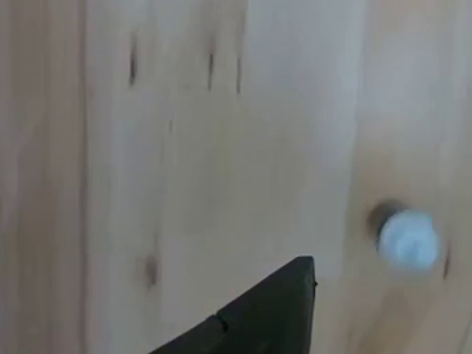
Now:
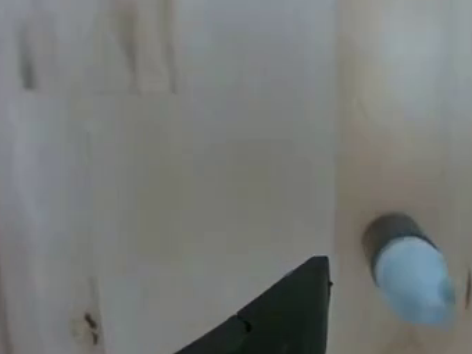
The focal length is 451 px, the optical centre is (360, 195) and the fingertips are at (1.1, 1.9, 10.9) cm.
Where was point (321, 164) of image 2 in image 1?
[340, 158]
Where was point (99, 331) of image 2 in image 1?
[157, 275]
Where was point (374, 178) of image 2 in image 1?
[379, 172]
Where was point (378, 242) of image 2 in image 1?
[380, 221]
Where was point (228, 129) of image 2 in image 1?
[274, 125]
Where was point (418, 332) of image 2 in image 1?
[407, 295]
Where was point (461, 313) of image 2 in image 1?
[441, 281]
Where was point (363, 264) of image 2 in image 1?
[367, 238]
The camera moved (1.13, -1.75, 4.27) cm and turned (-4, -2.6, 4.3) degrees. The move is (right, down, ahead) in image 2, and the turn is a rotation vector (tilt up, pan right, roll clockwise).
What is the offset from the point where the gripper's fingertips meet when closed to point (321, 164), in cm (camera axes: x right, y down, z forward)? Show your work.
Same point in image 1: (340, 158)
Lens distortion: small
With the camera's turn undone = (340, 158) rotated by (4, 2.6, -4.3) degrees = (356, 127)
Shift in y = 127 - 164 = -37 px
Pixels from centre = 127 - 195 = -68 px
Depth = (focal length × move down - pixels from centre × move ahead) / shift = (451 × (-1.75) - (-68) × 4.27) / (-37) = (-789.25 - (-290.36)) / (-37) = -498.89 / (-37) = 13.5 cm
Right of the camera = (x - centre x) × depth / focal length = (321 - 360) × 13.5 / 451 = -1.2 cm
Down from the camera = (y - centre y) × depth / focal length = (164 - 195) × 13.5 / 451 = -0.9 cm
Offset = (right, down, depth) - fingertips = (-1.2, -0.9, 13.5) - (1.1, 1.9, 10.9) = (-2.3, -2.8, 2.6) cm
Between the fingers? no
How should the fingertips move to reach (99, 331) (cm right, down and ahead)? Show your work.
Same point in image 1: (157, 275)
Lens distortion: small
With the camera's turn undone = (157, 275) rotated by (4, 2.6, -4.3) degrees = (188, 255)
Shift in x = 188 - 99 = 89 px
Pixels from centre = 188 - 360 = -172 px
Depth = (focal length × move right - pixels from centre × move ahead) / shift = (451 × 1.13 - (-172) × 4.27) / 89 = (509.63 - (-734.44)) / 89 = 1244.07 / 89 = 14.0 cm
Right of the camera = (x - centre x) × depth / focal length = (99 - 360) × 14.0 / 451 = -8.1 cm
Down from the camera = (y - centre y) × depth / focal length = (331 - 195) × 14.0 / 451 = 4.2 cm
Offset = (right, down, depth) - fingertips = (-8.1, 4.2, 14.0) - (1.1, 1.9, 10.9) = (-9.2, 2.3, 3.1) cm
Between the fingers? no
